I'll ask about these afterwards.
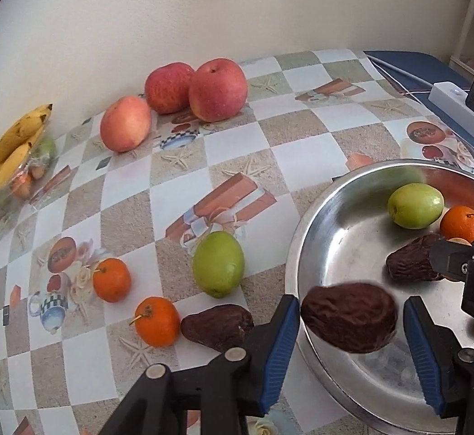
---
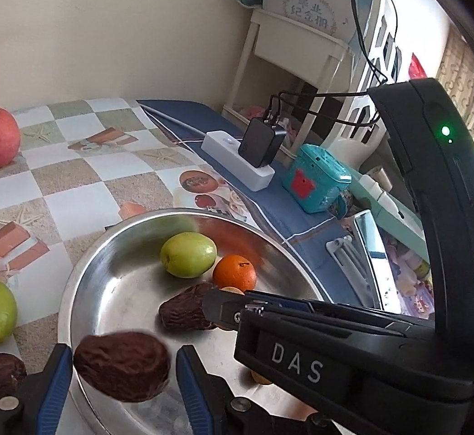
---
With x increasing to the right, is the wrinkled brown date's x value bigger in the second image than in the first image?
no
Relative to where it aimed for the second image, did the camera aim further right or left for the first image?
left
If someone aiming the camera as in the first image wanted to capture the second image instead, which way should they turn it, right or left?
right
